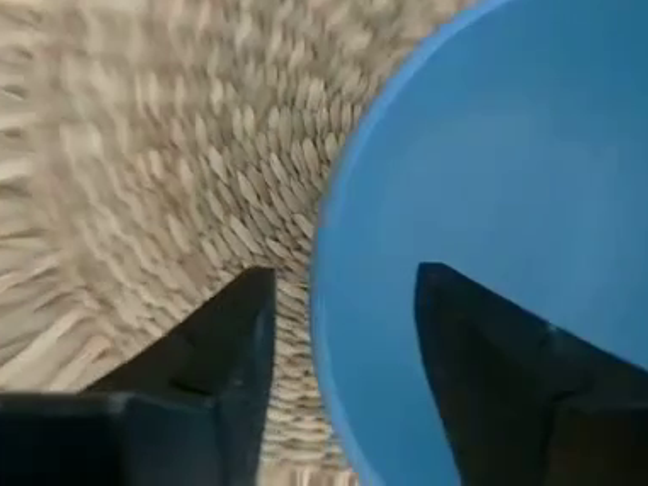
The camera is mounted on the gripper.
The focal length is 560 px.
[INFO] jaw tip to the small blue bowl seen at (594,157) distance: 10.3 cm
